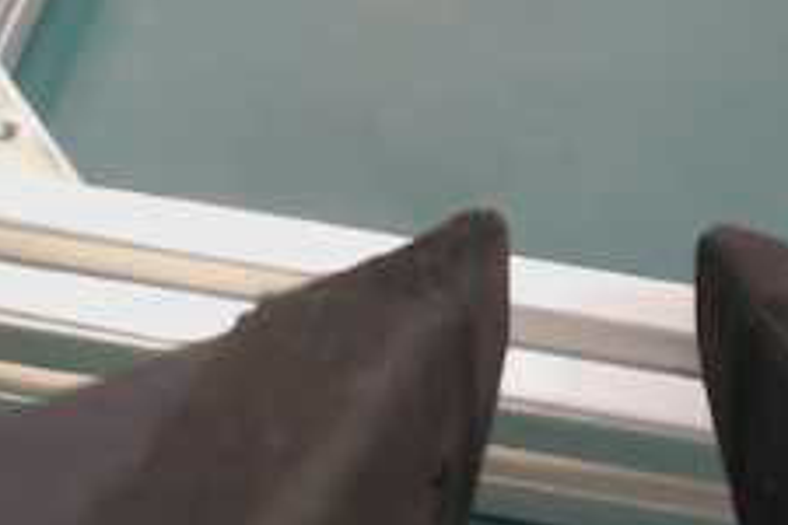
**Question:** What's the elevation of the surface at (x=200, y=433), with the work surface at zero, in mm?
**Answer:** Its height is 228 mm.

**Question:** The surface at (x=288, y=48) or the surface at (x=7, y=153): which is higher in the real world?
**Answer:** It's the surface at (x=7, y=153).

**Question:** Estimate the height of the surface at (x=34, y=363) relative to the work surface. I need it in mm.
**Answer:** Its height is 17 mm.

